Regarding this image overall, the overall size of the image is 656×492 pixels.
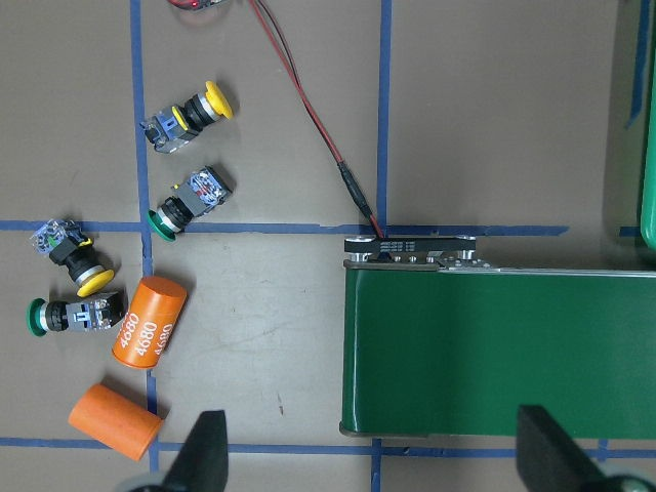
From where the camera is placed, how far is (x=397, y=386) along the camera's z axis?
422 millimetres

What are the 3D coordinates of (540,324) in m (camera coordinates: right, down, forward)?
(0.183, 0.067, 0.415)

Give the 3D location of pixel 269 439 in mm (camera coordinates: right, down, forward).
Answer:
(-66, 206, 511)

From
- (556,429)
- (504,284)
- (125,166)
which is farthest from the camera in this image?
(125,166)

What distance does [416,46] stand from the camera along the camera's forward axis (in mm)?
457

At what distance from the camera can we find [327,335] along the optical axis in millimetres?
495

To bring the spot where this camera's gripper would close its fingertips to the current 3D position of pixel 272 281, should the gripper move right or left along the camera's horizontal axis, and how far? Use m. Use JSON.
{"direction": "left", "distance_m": 0.073}

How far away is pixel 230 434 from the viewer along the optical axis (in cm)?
51.0

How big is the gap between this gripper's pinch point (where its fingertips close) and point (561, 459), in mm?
63

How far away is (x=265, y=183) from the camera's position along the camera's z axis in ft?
1.562

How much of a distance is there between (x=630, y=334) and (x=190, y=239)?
421 mm

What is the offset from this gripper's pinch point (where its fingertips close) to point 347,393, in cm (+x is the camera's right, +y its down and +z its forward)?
(0.3, 7.3, 26.6)

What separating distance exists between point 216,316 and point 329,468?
206 mm

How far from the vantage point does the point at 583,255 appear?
0.479m

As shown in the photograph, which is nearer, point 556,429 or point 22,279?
point 556,429

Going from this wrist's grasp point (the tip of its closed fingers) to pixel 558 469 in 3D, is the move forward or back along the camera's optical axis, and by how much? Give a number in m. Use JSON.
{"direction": "back", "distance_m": 0.043}

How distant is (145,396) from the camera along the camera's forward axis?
0.507 m

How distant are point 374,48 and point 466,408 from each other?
0.346 meters

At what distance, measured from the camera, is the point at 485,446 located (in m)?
0.506

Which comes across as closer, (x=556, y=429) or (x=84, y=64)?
(x=556, y=429)

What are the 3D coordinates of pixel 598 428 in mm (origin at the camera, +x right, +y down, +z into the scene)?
(240, 163, 426)

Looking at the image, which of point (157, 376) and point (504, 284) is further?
point (157, 376)

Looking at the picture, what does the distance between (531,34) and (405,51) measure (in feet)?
0.397

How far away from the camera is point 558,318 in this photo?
0.415 m

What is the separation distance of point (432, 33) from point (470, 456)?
435 millimetres

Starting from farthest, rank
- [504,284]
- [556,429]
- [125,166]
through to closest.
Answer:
[125,166] > [504,284] > [556,429]

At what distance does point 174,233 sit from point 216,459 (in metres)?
0.381
